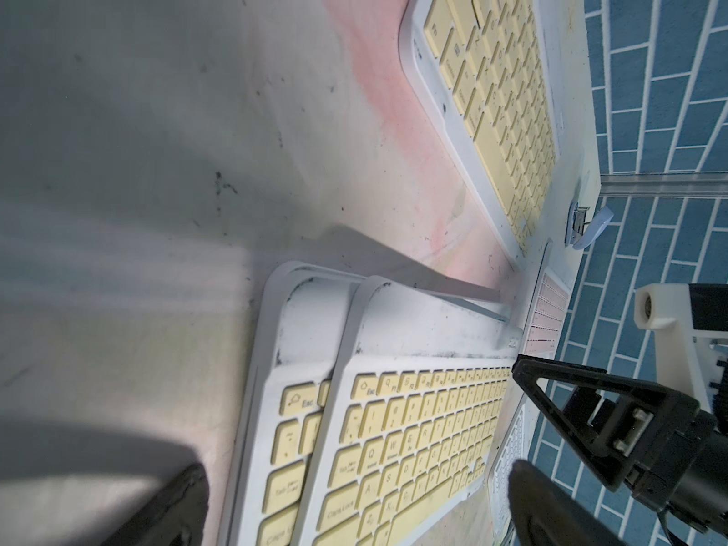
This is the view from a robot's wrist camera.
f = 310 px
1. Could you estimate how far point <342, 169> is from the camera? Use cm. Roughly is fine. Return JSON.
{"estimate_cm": 11}
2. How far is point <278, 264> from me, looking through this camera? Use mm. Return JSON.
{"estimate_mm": 100}
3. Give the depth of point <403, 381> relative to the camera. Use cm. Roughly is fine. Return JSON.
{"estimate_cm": 14}
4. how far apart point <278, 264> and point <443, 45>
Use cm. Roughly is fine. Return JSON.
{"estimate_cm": 12}
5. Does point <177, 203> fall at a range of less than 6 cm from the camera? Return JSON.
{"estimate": false}
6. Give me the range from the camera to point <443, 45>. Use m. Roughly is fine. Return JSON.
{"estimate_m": 0.14}
